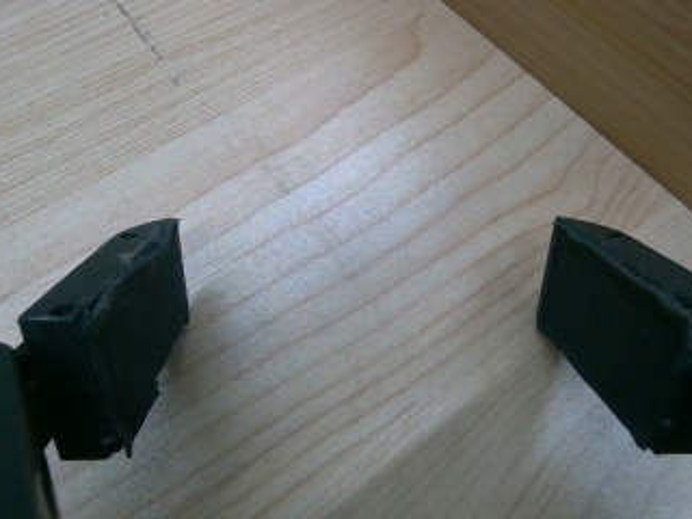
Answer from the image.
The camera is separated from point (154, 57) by 0.131 m.
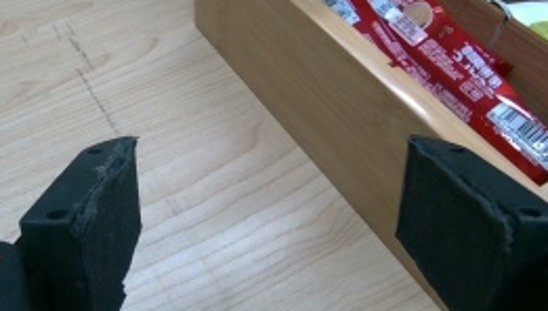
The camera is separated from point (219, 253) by 0.206 m.
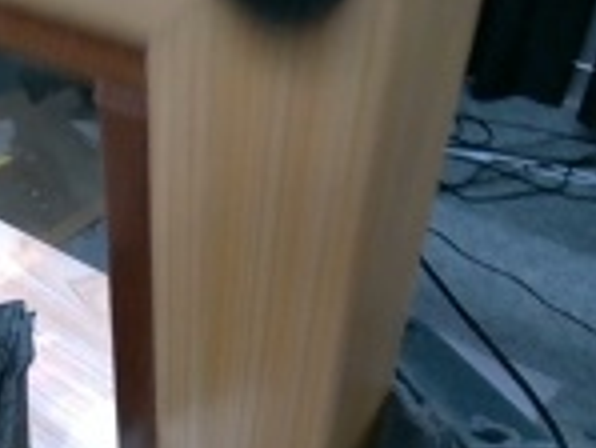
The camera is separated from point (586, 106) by 2.131 m.
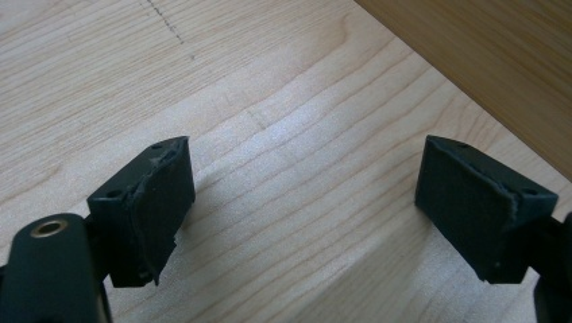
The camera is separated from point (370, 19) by 0.137 m.
